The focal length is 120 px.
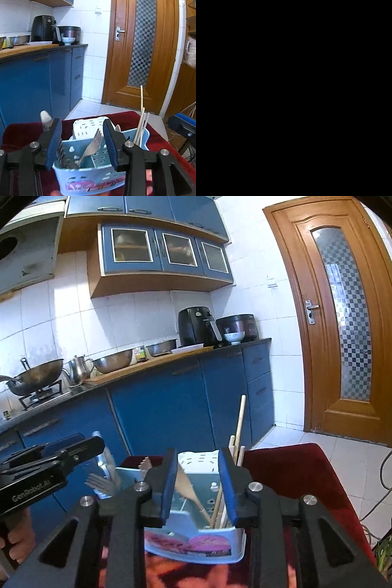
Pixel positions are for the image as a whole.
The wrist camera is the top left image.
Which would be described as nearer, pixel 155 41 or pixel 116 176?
pixel 116 176

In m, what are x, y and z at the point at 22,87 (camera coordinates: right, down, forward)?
(-0.420, -0.054, 0.578)

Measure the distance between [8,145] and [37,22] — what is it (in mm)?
1056

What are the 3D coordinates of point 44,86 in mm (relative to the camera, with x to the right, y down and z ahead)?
(-380, -77, 801)

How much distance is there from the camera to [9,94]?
48.6 cm

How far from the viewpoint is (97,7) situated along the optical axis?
1.191 m

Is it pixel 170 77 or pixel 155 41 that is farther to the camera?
pixel 170 77

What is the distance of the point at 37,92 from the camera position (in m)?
0.729

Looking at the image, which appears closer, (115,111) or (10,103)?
(10,103)

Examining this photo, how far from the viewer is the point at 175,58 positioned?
123.9cm

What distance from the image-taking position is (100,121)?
345 millimetres

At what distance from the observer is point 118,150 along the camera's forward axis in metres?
0.078

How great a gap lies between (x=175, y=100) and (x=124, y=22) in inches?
42.91

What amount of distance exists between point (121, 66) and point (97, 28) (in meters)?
0.558

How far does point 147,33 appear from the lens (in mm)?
1222

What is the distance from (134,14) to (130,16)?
0.052 metres

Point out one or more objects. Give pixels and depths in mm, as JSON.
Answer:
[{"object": "wooden door", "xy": [141, 38], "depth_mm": 1266}, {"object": "dark red cloth", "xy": [21, 133], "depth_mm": 350}, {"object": "knife blade", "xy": [45, 119], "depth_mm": 156}, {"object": "air fryer", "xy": [43, 28], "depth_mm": 866}, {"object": "light blue utensil caddy", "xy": [90, 182], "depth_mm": 177}, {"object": "metal fork", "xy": [92, 147], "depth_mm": 201}]

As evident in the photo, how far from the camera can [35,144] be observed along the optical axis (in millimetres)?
75
